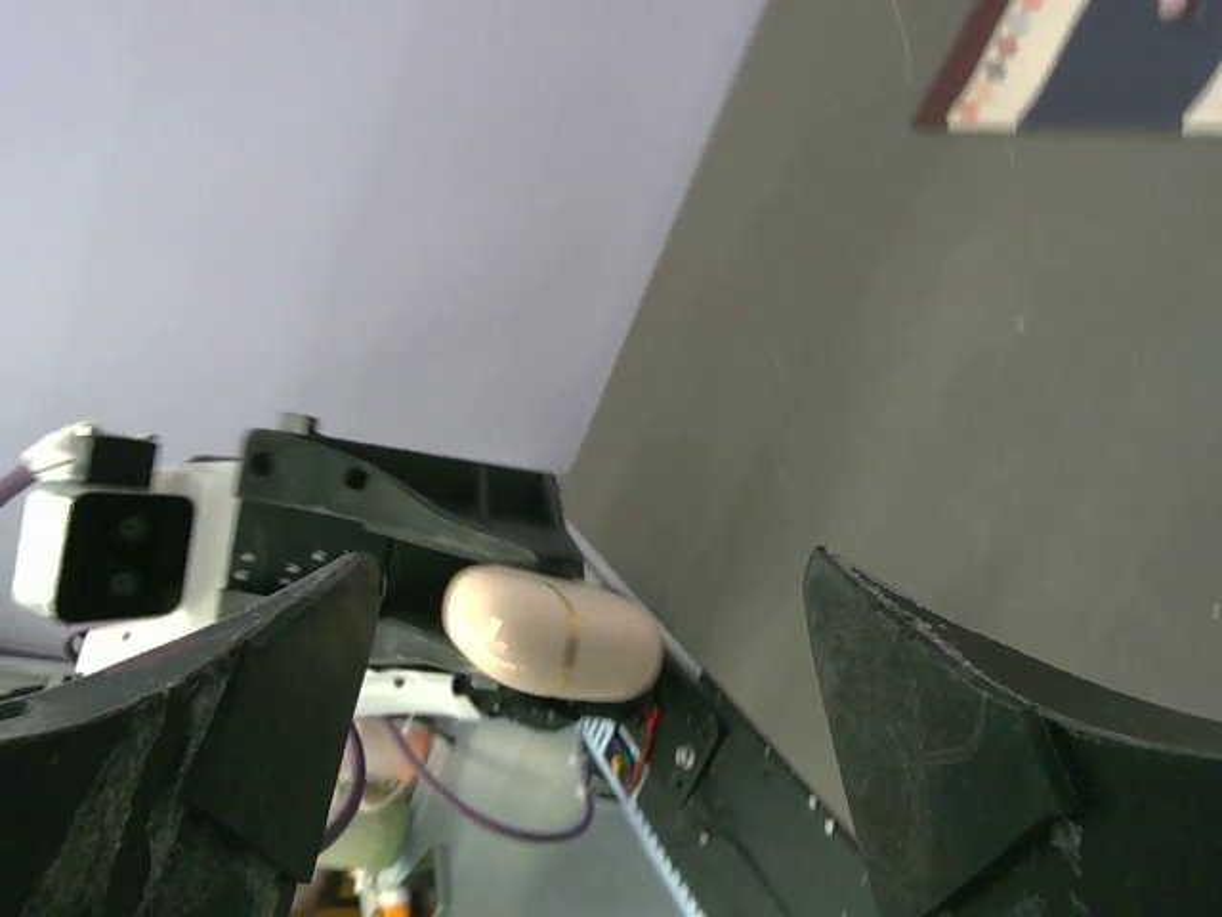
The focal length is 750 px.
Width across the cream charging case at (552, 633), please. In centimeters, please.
Approx. 2.8 centimetres
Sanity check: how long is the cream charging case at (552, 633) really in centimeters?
Approx. 5.5 centimetres
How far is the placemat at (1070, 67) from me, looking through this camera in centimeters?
Approx. 40.8 centimetres
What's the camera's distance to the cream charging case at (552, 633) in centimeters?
Approx. 17.2 centimetres
